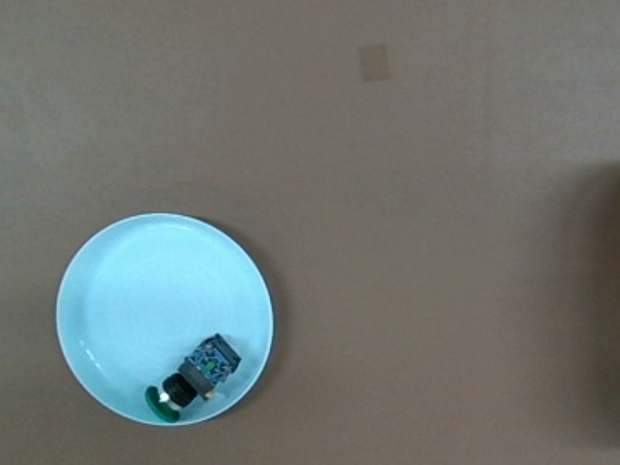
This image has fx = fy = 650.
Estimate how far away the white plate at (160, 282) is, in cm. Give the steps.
Actual size ≈ 18.4 cm
Edge pixels: (57, 319), (272, 319)
Size in pixels = 272 - 57 = 215 px
Distance = focal length · actual size / size in pixels = 650 · 18.4 / 215 = 55.6 cm
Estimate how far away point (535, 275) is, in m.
0.56
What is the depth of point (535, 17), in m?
0.53
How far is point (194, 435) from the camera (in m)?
0.58
